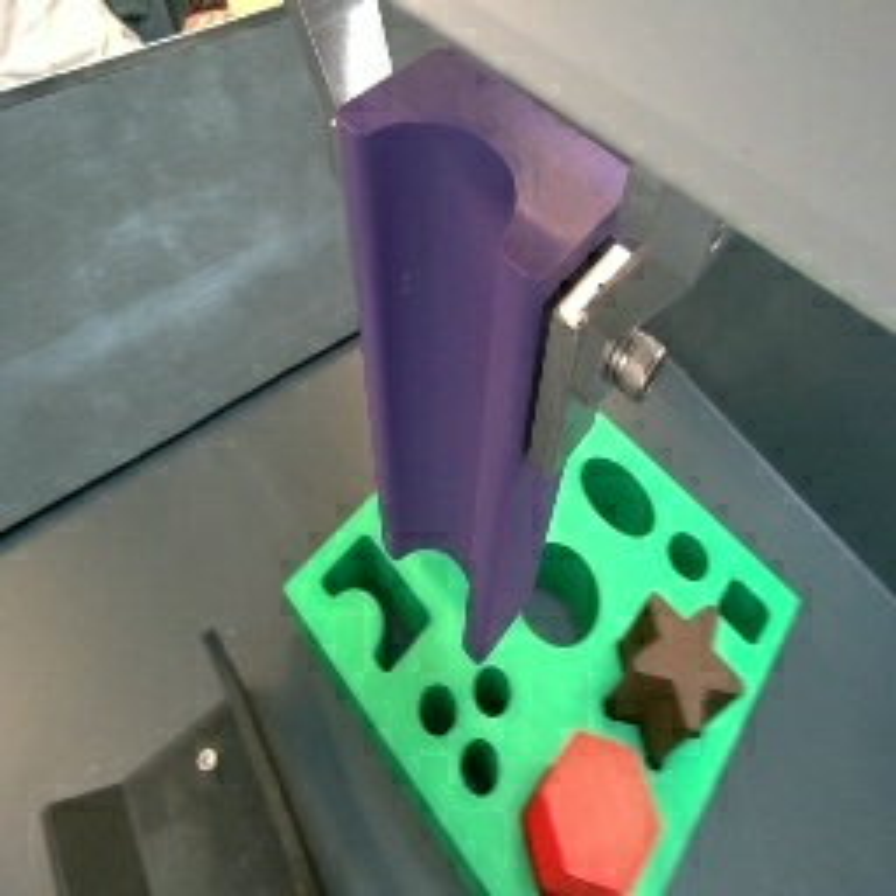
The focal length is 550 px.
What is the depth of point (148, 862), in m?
0.30
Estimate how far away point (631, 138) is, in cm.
7.2
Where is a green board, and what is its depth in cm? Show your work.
Location: (470, 743)
Edge pixels: (399, 771), (743, 549)
Span in the image = √((743 − 399)² + (771 − 549)²) = 409 px
True span ≈ 24.3 cm
Distance from the camera = focal length × true span / span in the image = 550 × 24.3 / 409 = 32.7 cm
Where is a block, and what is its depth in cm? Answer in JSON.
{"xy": [593, 827], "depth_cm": 23.1}
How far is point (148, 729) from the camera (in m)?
0.34
